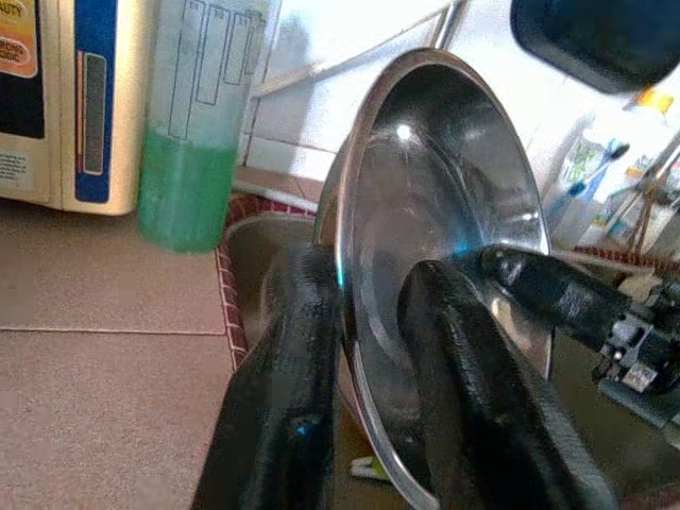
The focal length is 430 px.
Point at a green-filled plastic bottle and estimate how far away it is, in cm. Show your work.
Location: (208, 45)
Edges: (148, 116), (241, 127)
Span in the image = sqrt((241 - 148)^2 + (127 - 116)^2) = 94 px
Actual span ≈ 5.6 cm
Depth = focal length * actual span / span in the image = 430 * 5.6 / 94 = 25.6 cm
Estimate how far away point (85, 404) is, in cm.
19.2
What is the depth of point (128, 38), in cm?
22.8
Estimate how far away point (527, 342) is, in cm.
22.6
